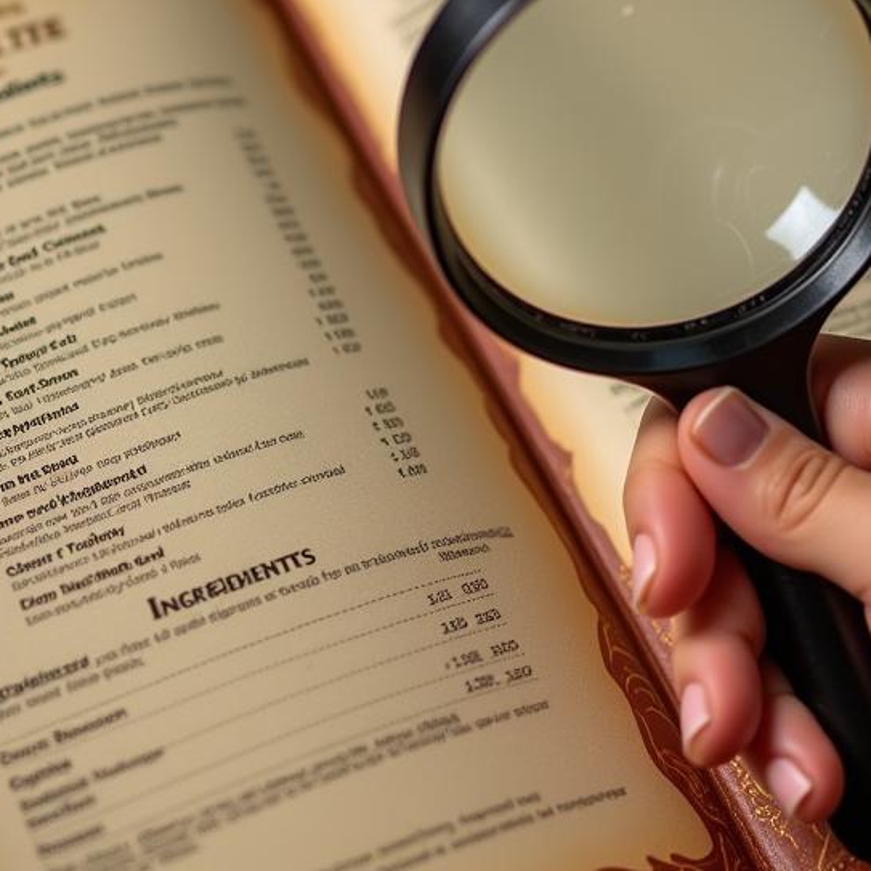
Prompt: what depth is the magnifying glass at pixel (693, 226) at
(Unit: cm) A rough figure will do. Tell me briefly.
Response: Roughly 57 centimetres from the viewpoint.

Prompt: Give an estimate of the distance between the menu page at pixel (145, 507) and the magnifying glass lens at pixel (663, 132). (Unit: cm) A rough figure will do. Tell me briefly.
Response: I get 13 centimetres.

